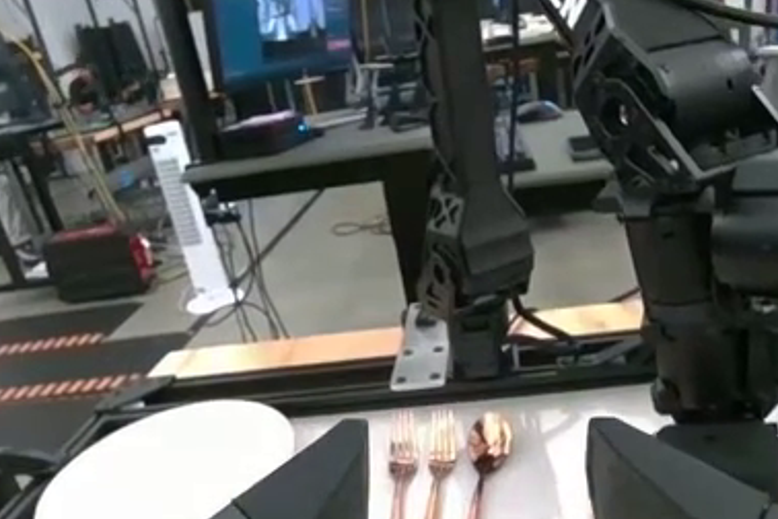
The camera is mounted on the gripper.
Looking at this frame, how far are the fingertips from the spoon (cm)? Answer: From the end effector fingertips to the spoon it is 39.9 centimetres.
